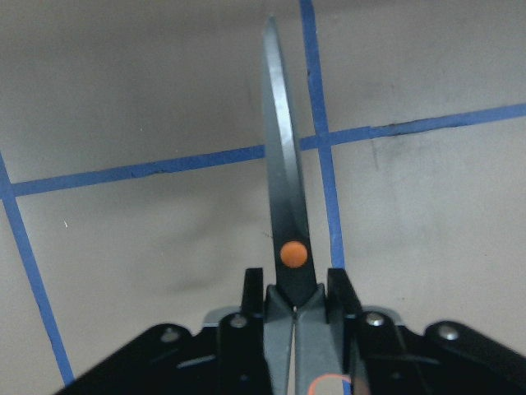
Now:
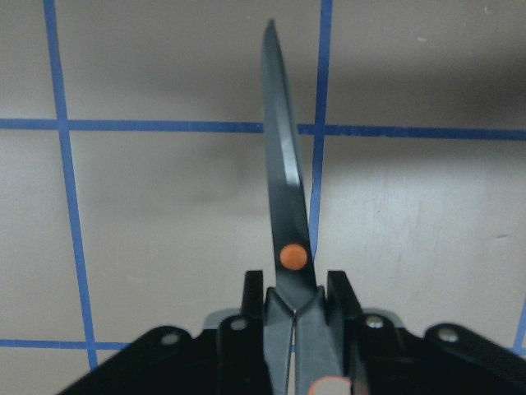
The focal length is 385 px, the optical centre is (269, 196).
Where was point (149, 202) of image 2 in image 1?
out of view
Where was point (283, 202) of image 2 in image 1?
moved
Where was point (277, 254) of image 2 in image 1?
moved
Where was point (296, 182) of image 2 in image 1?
moved
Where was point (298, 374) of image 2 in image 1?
moved
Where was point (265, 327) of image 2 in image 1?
moved
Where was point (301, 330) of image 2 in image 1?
moved
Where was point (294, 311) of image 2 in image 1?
moved
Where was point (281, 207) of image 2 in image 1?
moved
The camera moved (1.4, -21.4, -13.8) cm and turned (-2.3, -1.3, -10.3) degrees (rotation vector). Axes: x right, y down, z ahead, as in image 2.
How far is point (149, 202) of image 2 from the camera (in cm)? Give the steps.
Match in image 1: out of view, so can't triangulate
Depth ≈ 37.9 cm
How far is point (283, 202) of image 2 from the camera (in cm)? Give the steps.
Match in image 1: it moved, so can't triangulate
Depth ≈ 14.9 cm
